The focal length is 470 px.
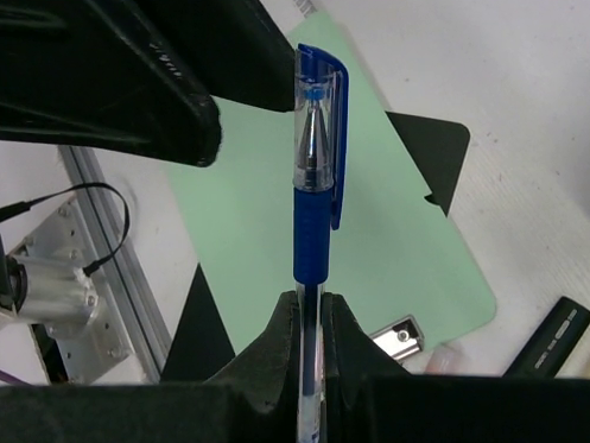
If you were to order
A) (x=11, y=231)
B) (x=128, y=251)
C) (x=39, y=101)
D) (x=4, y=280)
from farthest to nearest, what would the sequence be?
(x=11, y=231), (x=128, y=251), (x=4, y=280), (x=39, y=101)

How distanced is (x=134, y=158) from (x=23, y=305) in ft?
0.612

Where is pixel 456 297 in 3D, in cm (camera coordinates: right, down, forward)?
(12.3, 5.8, 34.9)

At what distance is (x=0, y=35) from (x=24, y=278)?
1.306 feet

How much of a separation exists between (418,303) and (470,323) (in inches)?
1.63

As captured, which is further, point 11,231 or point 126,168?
point 11,231

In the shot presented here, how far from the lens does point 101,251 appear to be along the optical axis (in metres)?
0.507

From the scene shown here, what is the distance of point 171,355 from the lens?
45.3 centimetres

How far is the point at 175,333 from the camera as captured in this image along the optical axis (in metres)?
0.460

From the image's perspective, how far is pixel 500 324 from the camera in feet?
1.103

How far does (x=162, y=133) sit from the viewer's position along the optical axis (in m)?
0.096

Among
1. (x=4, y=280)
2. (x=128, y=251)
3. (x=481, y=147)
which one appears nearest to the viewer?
(x=481, y=147)

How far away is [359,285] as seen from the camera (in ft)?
1.251

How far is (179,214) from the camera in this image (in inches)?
18.99

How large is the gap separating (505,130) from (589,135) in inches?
2.32

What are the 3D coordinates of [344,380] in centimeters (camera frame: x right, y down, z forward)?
(0.8, 2.7, 7.8)

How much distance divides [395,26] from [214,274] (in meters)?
0.280

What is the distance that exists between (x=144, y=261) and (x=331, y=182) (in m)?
0.411

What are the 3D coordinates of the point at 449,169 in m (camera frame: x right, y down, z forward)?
(0.125, -0.042, 0.373)

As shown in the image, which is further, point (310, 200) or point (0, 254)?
point (0, 254)

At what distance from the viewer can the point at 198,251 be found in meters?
0.451

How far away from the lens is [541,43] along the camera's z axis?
359 millimetres

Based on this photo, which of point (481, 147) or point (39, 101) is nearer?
point (39, 101)
